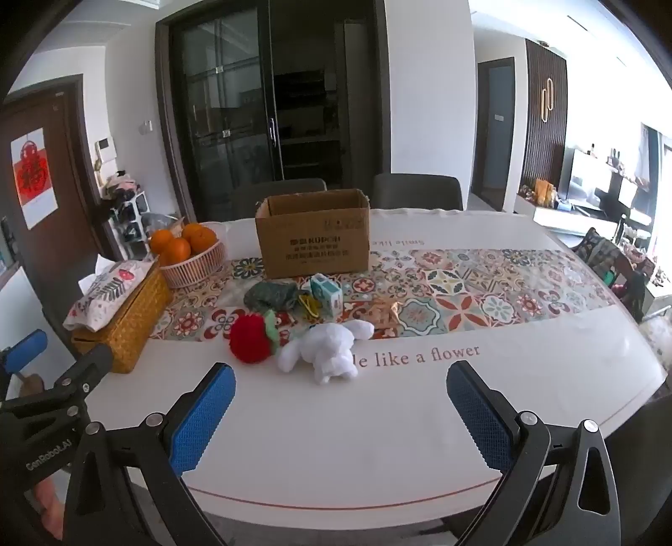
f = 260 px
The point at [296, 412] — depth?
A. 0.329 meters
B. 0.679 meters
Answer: A
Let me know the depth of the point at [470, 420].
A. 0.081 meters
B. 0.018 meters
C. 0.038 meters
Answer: A
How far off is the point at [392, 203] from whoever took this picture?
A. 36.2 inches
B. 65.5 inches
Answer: A
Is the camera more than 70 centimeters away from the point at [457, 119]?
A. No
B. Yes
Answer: B
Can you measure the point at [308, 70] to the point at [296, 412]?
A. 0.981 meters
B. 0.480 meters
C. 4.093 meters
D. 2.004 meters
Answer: D
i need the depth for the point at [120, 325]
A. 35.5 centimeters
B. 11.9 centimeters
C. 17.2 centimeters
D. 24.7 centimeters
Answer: A
